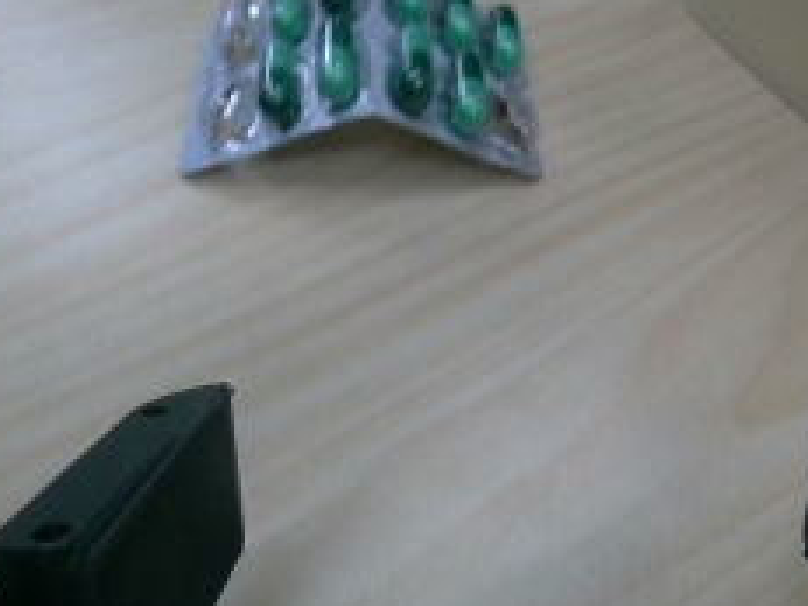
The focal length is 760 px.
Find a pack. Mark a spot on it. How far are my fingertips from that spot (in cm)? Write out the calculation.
Where the fingertips would meet: pixel (533, 426), depth: about 11.4 cm
Pack: pixel (362, 64), depth: about 15.6 cm
Forward = object depth - fingertip depth = 15.6 - 11.4 = 4.2 cm
Right of the fingertips: about -3.2 cm
Down from the fingertips: about -7.2 cm
Straight-line distance = sqrt(forward^2 + right^2 + down^2) = sqrt(4.2^2 + (-3.2)^2 + (-7.2)^2) = 8.9 cm
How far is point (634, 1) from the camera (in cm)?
20.9
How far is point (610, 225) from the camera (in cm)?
16.1
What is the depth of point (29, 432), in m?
0.12
